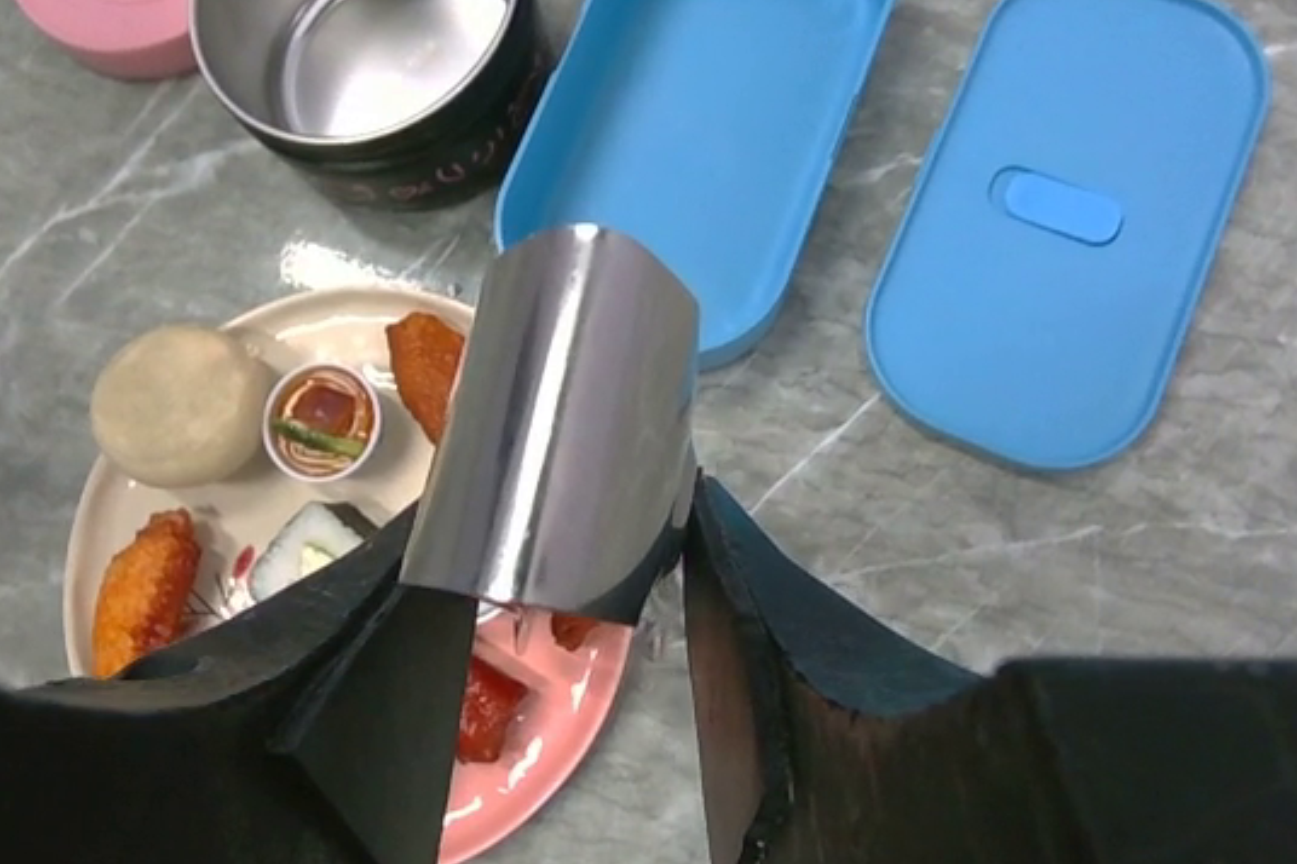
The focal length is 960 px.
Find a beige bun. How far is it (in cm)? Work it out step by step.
Location: (177, 398)
Edge pixels: (96, 390), (259, 423)
Span in the image = sqrt((259 - 96)^2 + (423 - 390)^2) = 166 px
Real span ≈ 5.7 cm
Depth = focal length * real span / span in the image = 960 * 5.7 / 166 = 33.0 cm
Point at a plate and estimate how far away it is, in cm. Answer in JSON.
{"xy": [339, 323], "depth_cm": 35.7}
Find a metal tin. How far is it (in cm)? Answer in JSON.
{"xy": [366, 20], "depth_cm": 38.1}
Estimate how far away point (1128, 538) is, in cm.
32.1
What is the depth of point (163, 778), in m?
0.051
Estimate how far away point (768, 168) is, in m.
0.355
